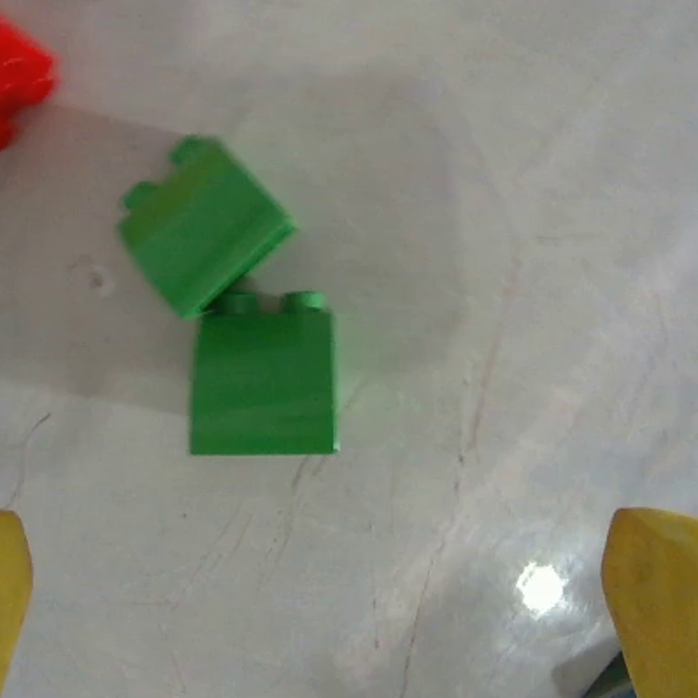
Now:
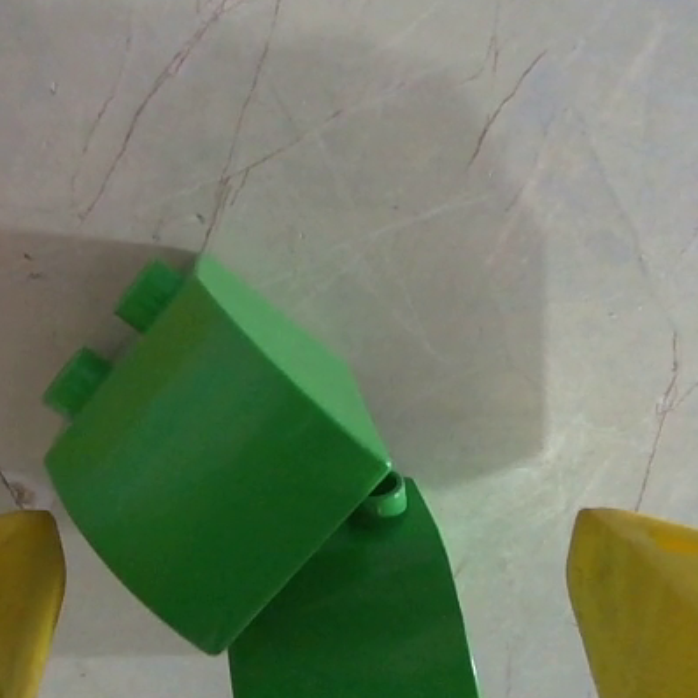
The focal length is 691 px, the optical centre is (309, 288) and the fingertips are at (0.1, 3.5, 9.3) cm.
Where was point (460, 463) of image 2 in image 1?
[366, 306]
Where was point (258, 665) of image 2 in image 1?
[207, 352]
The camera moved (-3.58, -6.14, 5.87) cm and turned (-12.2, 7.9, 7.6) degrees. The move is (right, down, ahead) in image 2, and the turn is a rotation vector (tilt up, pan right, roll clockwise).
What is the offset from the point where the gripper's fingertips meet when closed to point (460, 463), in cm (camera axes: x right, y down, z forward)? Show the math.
Same point in image 1: (366, 306)
Lens distortion: small
Corrected for the turn = (366, 306) rotated by (12.2, -7.9, -7.6) degrees = (263, 156)
Disparity in y = 156 − 463 = -307 px
Pixels from centre = 156 − 288 = -132 px
Depth = (focal length × move down − pixels from centre × move ahead) ÷ disparity = (691 × (-6.14) − (-132) × 5.87) ÷ (-307) = (-4242.74 − (-774.84)) ÷ (-307) = -3467.9 ÷ (-307) = 11.3 cm
Right of the camera = (x − centre x) × depth ÷ focal length = (460 − 309) × 11.3 ÷ 691 = 2.5 cm
Down from the camera = (y − centre y) × depth ÷ focal length = (463 − 288) × 11.3 ÷ 691 = 2.9 cm
Offset = (right, down, depth) − fingertips = (2.5, 2.9, 11.3) − (0.1, 3.5, 9.3) = (2.4, -0.6, 2.0) cm
Is that point where the fingertips would close? no
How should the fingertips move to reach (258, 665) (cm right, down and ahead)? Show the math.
Same point in image 1: (207, 352)
Lens distortion: small
Corrected for the turn = (207, 352) rotated by (12.2, -7.9, -7.6) degrees = (107, 224)
Disparity in y = 224 − 665 = -441 px
Pixels from centre = 224 − 288 = -64 px
Depth = (focal length × move down − pixels from centre × move ahead) ÷ disparity = (691 × (-6.14) − (-64) × 5.87) ÷ (-441) = (-4242.74 − (-375.68)) ÷ (-441) = -3867.06 ÷ (-441) = 8.8 cm
Right of the camera = (x − centre x) × depth ÷ focal length = (258 − 309) × 8.8 ÷ 691 = -0.6 cm
Down from the camera = (y − centre y) × depth ÷ focal length = (665 − 288) × 8.8 ÷ 691 = 4.8 cm
Offset = (right, down, depth) − fingertips = (-0.6, 4.8, 8.8) − (0.1, 3.5, 9.3) = (-0.7, 1.3, -0.5) cm
Is that point where the fingertips would close? yes
